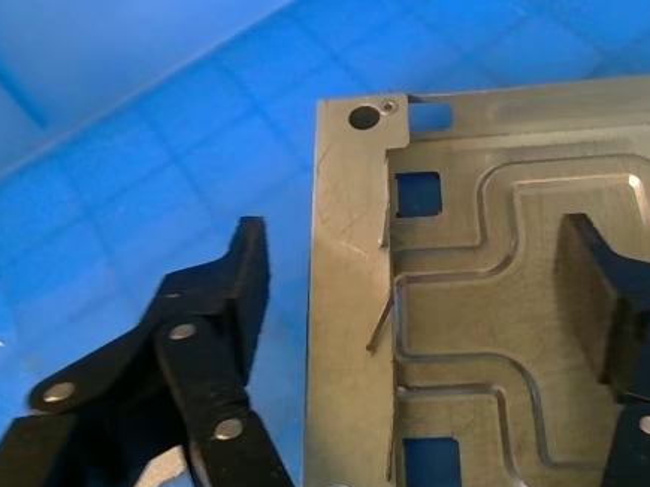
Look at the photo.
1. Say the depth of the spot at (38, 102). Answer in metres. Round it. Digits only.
0.26
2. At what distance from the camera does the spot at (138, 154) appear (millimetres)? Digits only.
264
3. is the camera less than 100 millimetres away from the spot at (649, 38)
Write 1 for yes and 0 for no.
0
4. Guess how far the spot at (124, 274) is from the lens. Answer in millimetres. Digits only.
235
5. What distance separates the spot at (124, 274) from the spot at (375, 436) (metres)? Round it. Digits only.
0.12
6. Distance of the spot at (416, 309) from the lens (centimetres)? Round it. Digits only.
19
